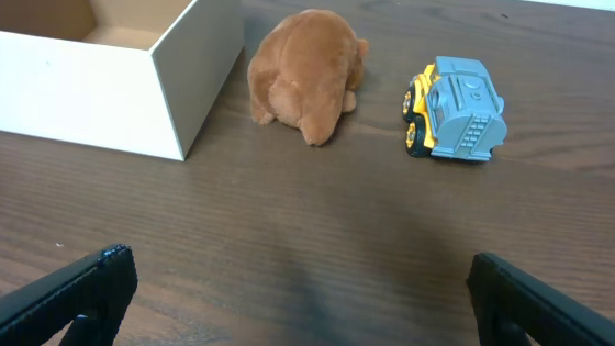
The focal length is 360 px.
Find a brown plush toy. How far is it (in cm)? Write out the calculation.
Position in the image: (305, 67)
Edge pixels: (286, 123), (332, 12)
Size in pixels = sqrt((332 - 286)**2 + (123 - 12)**2) = 120 px
True size ~ 9.9 cm
Distance from the camera = focal length * true size / size in pixels = 360 * 9.9 / 120 = 29.7 cm
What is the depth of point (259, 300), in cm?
21.8
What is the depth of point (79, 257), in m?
0.232
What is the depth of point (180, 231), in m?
0.248
